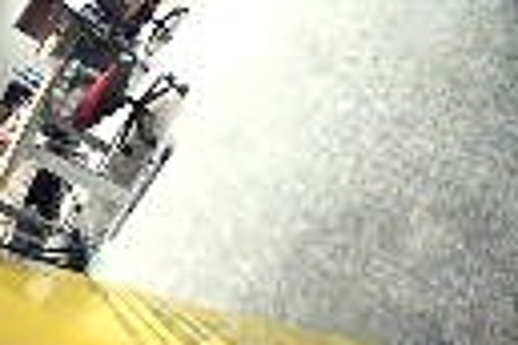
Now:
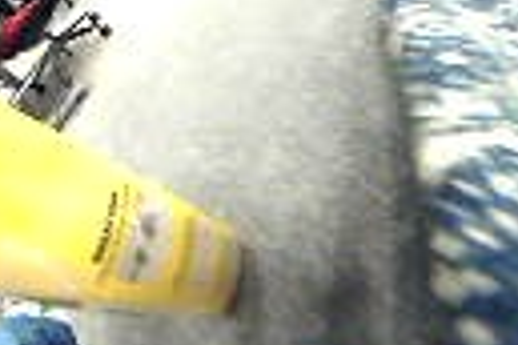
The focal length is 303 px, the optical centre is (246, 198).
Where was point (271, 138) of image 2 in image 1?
[412, 196]
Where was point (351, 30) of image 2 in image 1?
[485, 25]
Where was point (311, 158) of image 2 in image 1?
[482, 224]
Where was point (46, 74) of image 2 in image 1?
[131, 135]
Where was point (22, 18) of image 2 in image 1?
[101, 85]
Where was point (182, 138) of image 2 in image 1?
[283, 204]
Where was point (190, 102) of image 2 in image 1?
[287, 154]
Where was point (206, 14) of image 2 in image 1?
[285, 43]
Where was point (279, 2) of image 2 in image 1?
[373, 11]
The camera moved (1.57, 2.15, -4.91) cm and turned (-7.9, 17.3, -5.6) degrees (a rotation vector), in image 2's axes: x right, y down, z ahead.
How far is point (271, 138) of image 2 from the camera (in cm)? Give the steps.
Same point in image 1: (412, 196)
Lens distortion: too large to triangulate
Depth ~ 16.2 cm
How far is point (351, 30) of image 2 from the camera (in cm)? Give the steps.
Same point in image 1: (485, 25)
Lens distortion: too large to triangulate
Depth ~ 16.7 cm
